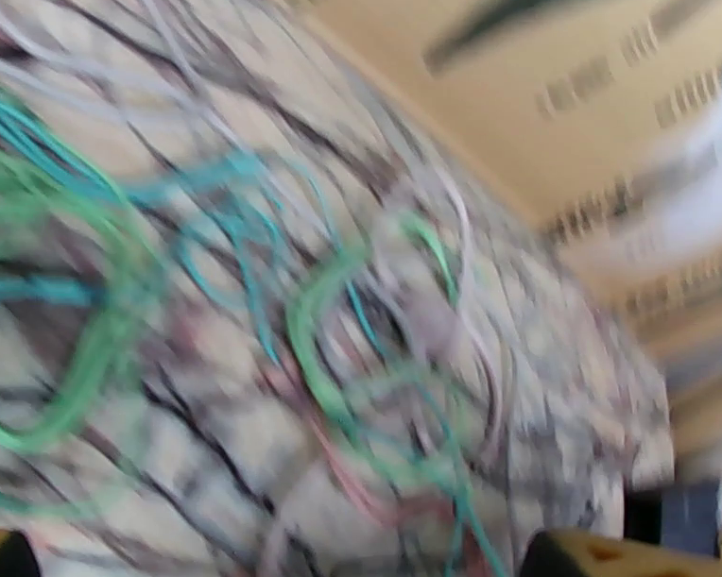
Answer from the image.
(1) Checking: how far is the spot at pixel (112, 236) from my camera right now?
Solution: about 27.3 cm
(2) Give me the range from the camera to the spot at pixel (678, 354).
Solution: about 89.9 cm
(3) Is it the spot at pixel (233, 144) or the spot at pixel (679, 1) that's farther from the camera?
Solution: the spot at pixel (679, 1)
